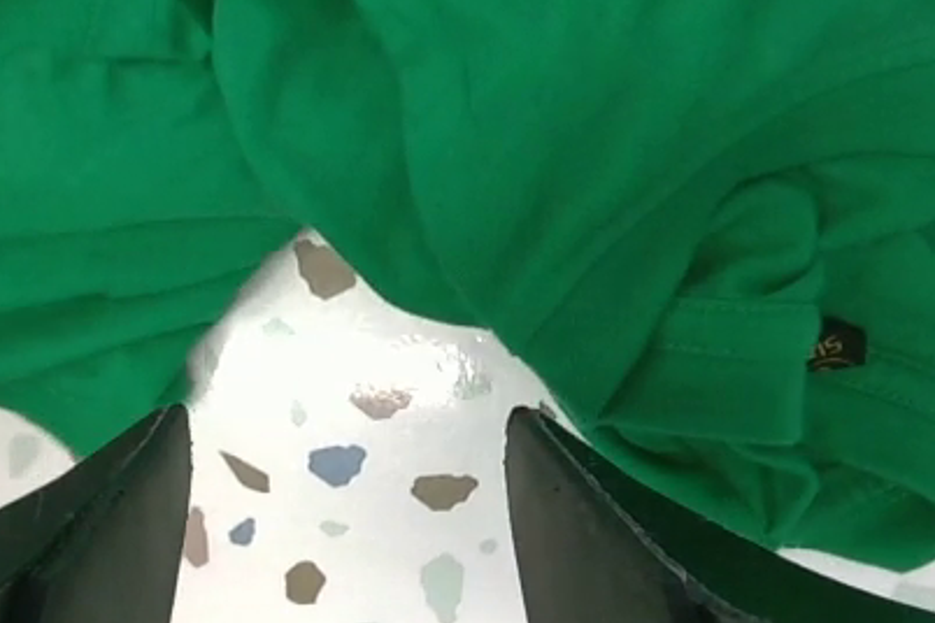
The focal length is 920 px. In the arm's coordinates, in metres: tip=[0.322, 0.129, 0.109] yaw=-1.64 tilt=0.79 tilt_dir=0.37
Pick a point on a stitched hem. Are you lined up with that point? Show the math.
Stitched hem: at (754, 359)
Going straight down, the gripper lands at: (498, 330)
Gap right in the picture: about 0.061 m
Gap up in the picture: about 0.007 m, ignoring height (the point only appears below the landing spot because of the viewpoint)
Picture right, in the arm's axes = (cos(yaw), sin(yaw)) = (cos(-1.64), sin(-1.64)) = (-0.069, -0.998)
Picture up, in the arm's axes = (-sin(yaw), cos(yaw)) = (0.998, -0.069)
Move = gap right * picture right + gap up * picture up = 0.061 * (-0.069, -0.998) + 0.007 * (0.998, -0.069) = (0.003, -0.061) m
New position = tip + move = (0.322, 0.129) + (0.003, -0.061) = (0.325, 0.068) m
Distance to move = sqrt(0.003^2 + (-0.061)^2) = 0.061 m
Lined up (within 0.02 m)? 0.061 >= 0.02, so no
